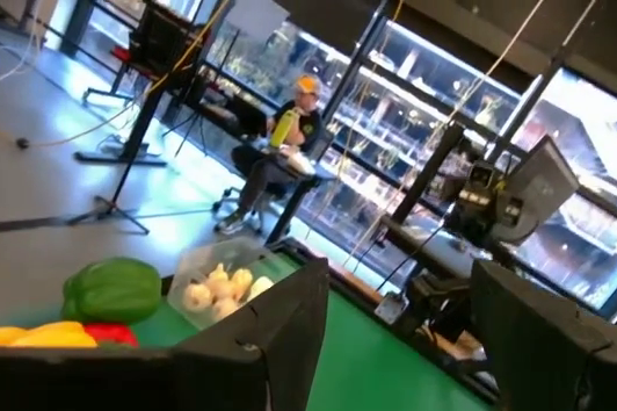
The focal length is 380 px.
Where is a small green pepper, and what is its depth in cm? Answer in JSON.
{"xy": [114, 289], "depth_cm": 38.0}
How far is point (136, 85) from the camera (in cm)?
368.0
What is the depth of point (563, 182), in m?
1.397
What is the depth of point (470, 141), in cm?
129.7
